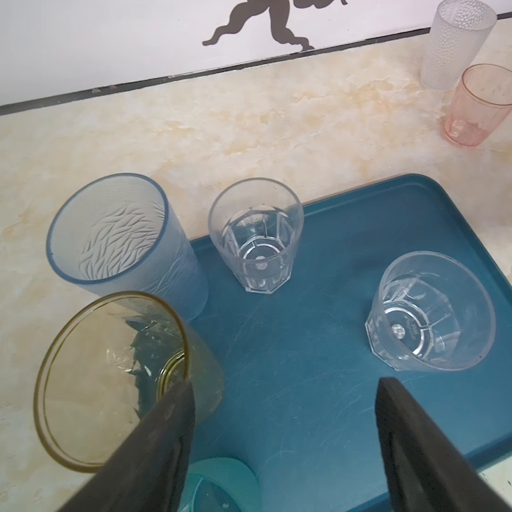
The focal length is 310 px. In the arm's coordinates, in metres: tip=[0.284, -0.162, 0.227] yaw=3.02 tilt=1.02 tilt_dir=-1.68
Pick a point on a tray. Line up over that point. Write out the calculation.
Tray: at (293, 418)
Where the gripper would land: (285, 419)
Offset right in the picture ≈ 0.007 m
Offset up in the picture ≈ 0.001 m
Picture right, in the arm's axes = (cos(yaw), sin(yaw)) = (cos(3.02), sin(3.02)) = (-0.993, 0.121)
Picture up, in the arm's axes = (-sin(yaw), cos(yaw)) = (-0.121, -0.993)
Move = offset right × picture right + offset up × picture up = 0.007 × (-0.993, 0.121) + 0.001 × (-0.121, -0.993) = (-0.007, 0.000) m
Goal = tip + move = (0.284, -0.162) + (-0.007, 0.000) = (0.277, -0.162) m
Distance to move = √((-0.007)² + 0.000²) = 0.007 m
Lined up before the move (within 0.02 m)? 0.007 < 0.02, so yes
